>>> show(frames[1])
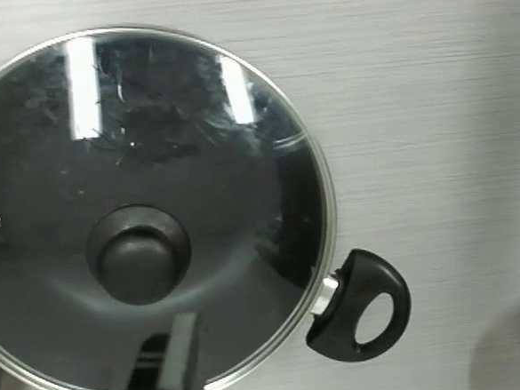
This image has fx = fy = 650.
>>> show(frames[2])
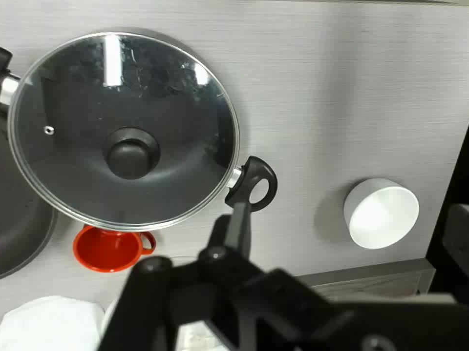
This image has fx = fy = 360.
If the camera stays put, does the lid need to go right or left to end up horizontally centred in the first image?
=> right
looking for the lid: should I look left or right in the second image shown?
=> left
